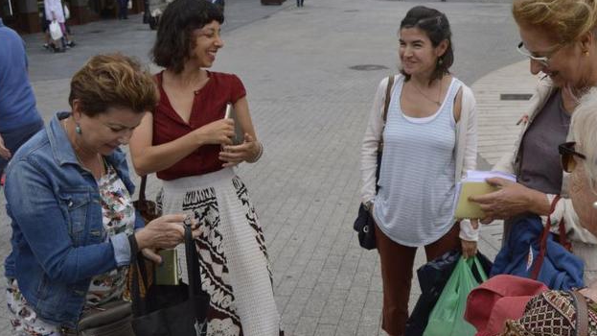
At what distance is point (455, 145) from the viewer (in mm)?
3199

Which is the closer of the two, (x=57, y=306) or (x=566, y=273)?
(x=566, y=273)

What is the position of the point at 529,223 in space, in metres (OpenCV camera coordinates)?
(0.84, 0.20, 2.33)

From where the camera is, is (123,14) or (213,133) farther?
(123,14)

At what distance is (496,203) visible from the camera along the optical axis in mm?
2375

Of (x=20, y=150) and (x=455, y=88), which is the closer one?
(x=20, y=150)

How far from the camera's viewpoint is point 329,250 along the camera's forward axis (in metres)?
5.42

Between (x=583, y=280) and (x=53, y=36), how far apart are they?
1914 centimetres

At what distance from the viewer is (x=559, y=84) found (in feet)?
8.36

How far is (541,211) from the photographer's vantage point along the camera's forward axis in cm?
235

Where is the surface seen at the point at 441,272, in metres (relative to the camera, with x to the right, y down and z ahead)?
(0.59, 0.43, 2.68)

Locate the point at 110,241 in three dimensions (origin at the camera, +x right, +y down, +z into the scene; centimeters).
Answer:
(-69, 27, 245)

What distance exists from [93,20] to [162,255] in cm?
3050

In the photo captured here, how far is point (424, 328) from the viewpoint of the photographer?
2803 mm

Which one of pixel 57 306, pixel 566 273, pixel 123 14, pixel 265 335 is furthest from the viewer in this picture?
pixel 123 14

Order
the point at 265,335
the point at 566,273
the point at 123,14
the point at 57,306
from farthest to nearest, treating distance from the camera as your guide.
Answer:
the point at 123,14
the point at 265,335
the point at 57,306
the point at 566,273

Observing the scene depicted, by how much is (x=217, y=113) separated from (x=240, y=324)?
3.29ft

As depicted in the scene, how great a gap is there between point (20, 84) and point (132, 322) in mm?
3756

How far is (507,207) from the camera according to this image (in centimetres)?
238

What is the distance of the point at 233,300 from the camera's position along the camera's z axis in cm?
310

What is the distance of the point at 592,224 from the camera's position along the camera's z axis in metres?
1.70

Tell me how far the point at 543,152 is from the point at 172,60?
5.50 feet

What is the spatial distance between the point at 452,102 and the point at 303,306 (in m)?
1.96
